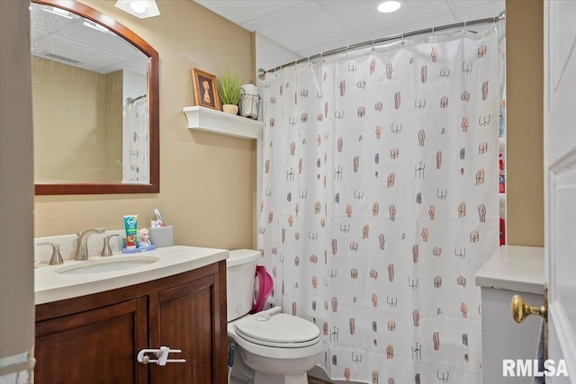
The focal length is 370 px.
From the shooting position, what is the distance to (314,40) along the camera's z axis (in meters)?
2.74

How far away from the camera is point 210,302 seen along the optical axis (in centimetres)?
161

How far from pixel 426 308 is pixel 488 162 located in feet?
2.64

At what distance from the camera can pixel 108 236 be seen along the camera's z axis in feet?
5.75

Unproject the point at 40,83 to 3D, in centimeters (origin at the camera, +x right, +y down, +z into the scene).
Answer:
(-103, -46, 156)

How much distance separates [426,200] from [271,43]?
65.1 inches

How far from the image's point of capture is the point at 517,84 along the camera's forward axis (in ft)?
5.32

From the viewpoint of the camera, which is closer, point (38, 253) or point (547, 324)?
point (547, 324)

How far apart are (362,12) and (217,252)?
169 centimetres

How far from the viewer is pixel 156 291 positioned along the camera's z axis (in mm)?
1342

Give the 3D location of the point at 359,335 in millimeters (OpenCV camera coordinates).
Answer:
(415, 835, 2168)

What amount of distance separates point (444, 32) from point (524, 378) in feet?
5.50

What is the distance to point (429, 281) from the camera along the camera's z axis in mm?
1953

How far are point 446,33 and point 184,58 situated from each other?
1.45 m

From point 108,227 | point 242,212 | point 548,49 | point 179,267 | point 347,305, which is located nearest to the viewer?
point 548,49

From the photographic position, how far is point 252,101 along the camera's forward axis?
97.6 inches

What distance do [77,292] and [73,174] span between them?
743 mm

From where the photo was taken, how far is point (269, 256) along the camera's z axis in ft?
8.45

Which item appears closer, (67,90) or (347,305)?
(67,90)

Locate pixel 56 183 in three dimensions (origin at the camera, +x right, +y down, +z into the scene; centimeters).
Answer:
(-98, -3, 158)

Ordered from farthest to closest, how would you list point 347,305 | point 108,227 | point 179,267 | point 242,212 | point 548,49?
point 242,212 → point 347,305 → point 108,227 → point 179,267 → point 548,49

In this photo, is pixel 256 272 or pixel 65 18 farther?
pixel 256 272

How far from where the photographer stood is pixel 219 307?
5.43 ft
